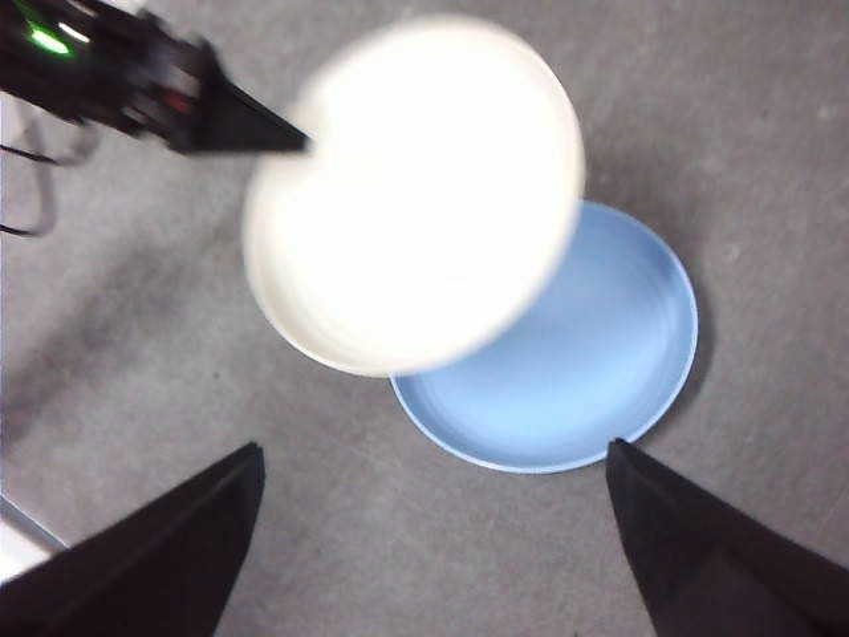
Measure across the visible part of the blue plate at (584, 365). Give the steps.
Physical span ≈ 18.6 cm
Opposite edges: (461, 458), (679, 260)
Apparent span = √((679 - 461)² + (458 - 260)²) = 294 px
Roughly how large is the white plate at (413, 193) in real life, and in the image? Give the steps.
Physical span ≈ 19.8 cm
Opposite edges: (322, 364), (511, 35)
Apparent span = √((511 - 322)² + (364 - 35)²) = 379 px
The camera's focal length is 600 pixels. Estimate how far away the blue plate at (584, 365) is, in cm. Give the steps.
Distance = focal length × physical span / apparent span = 600 × 18.6 / 294 = 38.0 cm
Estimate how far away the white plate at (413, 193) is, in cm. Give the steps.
Distance = focal length × physical span / apparent span = 600 × 19.8 / 379 = 31.3 cm
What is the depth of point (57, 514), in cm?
44.5
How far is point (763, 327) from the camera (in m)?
0.373
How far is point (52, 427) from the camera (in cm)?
48.8
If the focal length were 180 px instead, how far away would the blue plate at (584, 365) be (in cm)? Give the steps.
Distance = focal length × physical span / apparent span = 180 × 18.6 / 294 = 11.4 cm
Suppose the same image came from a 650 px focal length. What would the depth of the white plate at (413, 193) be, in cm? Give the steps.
Distance = focal length × physical span / apparent span = 650 × 19.8 / 379 = 34.0 cm
